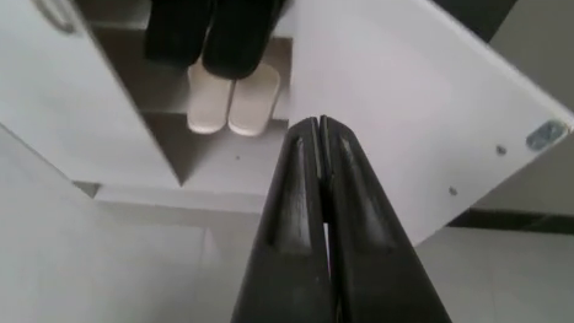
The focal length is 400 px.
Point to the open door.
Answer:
[392, 92]

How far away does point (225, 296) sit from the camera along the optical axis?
40.05 inches

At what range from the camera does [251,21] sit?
0.56 meters

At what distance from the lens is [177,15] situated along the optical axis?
0.57m

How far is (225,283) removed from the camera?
1.03m

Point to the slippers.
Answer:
[223,0]
